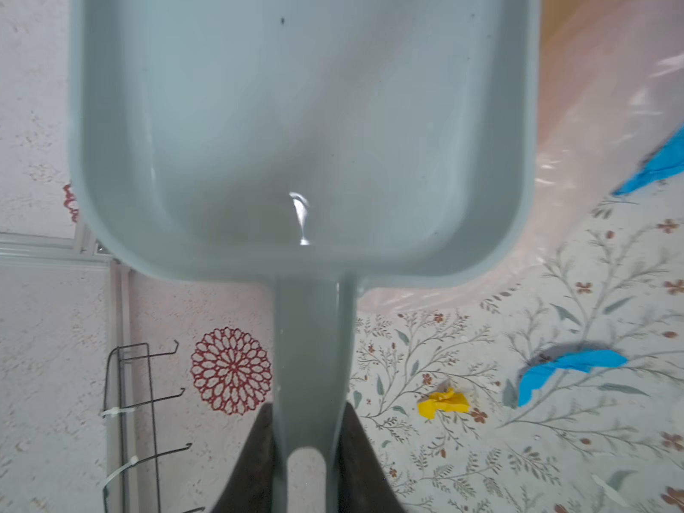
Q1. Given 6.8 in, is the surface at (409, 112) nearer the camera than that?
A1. yes

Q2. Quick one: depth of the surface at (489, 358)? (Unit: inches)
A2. 16.2 in

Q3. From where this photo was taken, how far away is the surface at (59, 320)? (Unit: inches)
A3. 15.9 in

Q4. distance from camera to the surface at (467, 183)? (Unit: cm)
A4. 9.9 cm

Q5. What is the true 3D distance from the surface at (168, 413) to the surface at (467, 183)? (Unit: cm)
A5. 53.1 cm

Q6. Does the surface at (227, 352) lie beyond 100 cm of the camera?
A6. no

